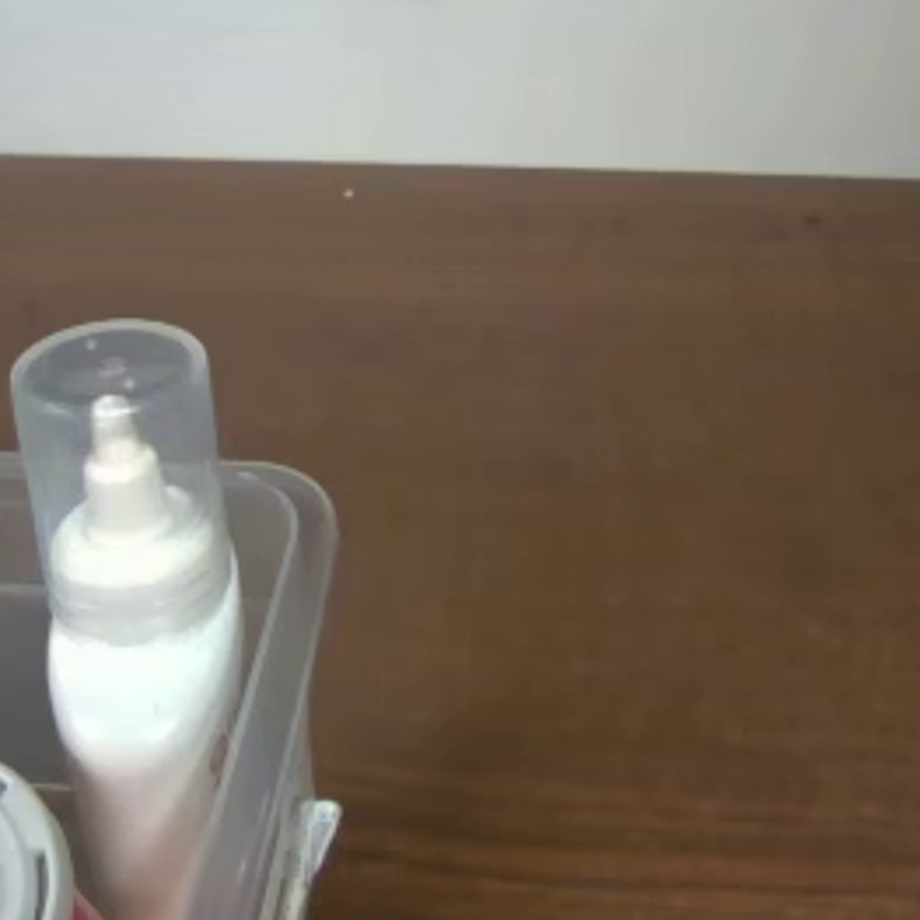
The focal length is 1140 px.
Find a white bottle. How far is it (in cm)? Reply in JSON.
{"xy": [148, 631], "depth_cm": 18.5}
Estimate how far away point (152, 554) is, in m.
0.184
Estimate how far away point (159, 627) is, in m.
0.186
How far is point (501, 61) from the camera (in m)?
0.601
